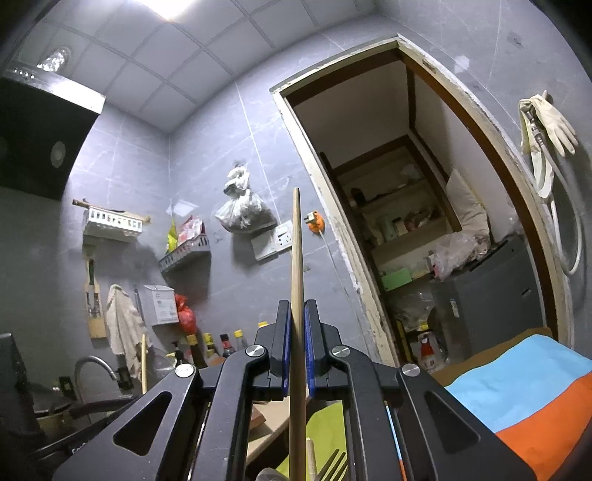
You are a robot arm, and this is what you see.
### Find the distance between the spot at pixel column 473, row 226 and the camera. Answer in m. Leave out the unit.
1.170

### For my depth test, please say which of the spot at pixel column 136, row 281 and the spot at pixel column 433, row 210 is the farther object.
spot at pixel column 433, row 210

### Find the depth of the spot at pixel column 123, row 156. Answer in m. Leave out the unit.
0.871

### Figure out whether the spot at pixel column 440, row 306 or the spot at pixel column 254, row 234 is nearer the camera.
spot at pixel column 254, row 234

